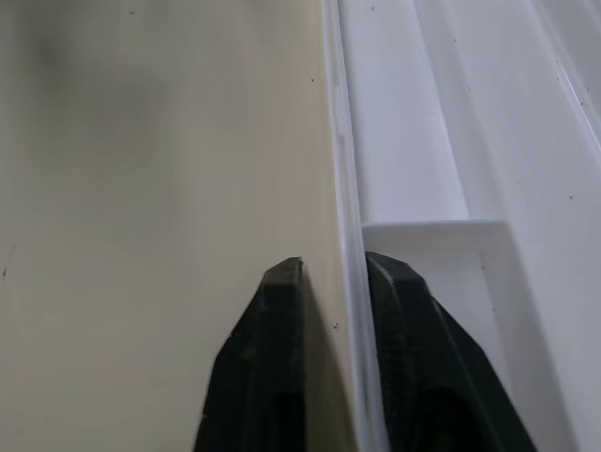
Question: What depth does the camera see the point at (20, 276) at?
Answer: 10.9 centimeters.

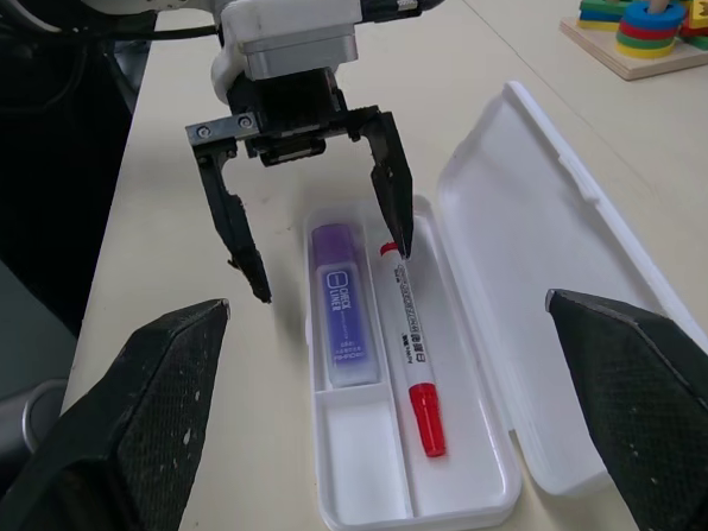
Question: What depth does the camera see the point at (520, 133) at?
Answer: 23.1 centimeters.

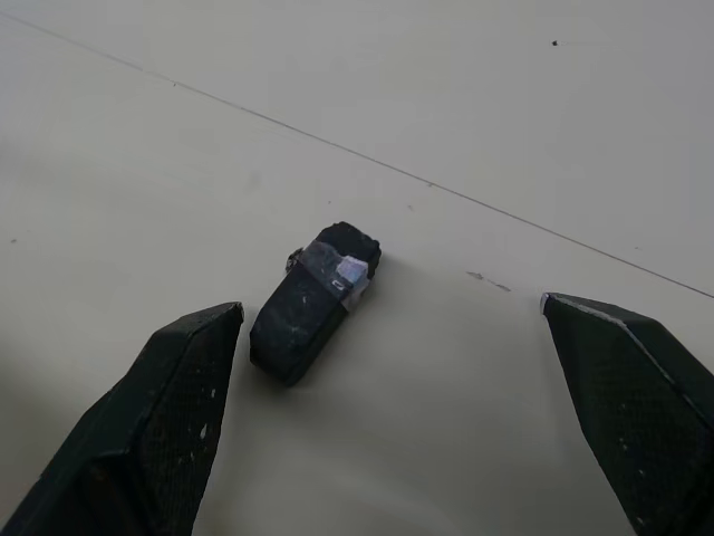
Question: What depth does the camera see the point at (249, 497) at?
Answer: 8.8 centimeters.

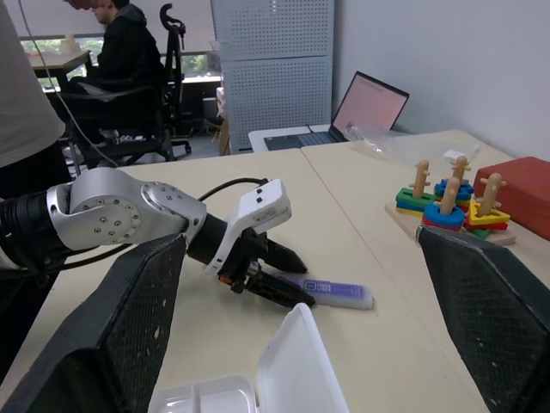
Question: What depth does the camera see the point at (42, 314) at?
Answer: 37.0 centimeters.

